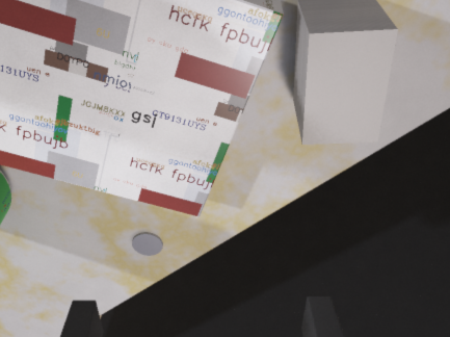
State the lateral offset of the box at pixel (77, 59) with respect to the gripper tips.
A. 6 centimeters to the right B. 6 centimeters to the left
Answer: B
Fingers closer to the block at pixel (342, 69) or the coin?
A. the block B. the coin
Answer: A
How far is point (129, 115) from my fingertips?
A. 26 centimeters B. 52 centimeters C. 14 centimeters
Answer: C
